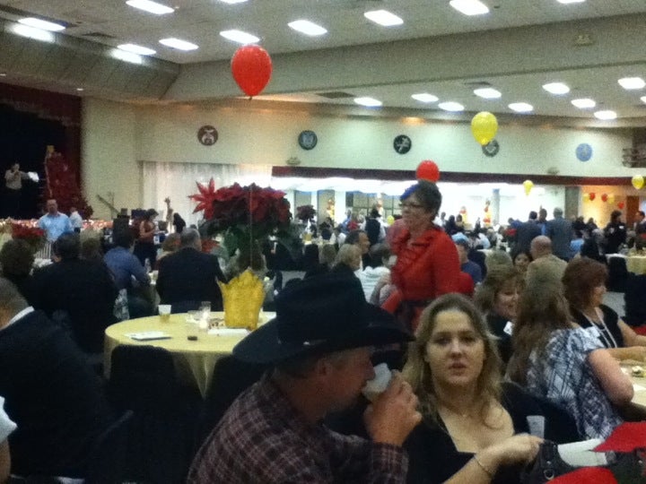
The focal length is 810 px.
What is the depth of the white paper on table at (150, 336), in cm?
491.8
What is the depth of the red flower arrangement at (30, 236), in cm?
745.3
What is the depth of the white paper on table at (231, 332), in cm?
510.2
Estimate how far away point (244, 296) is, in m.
5.105
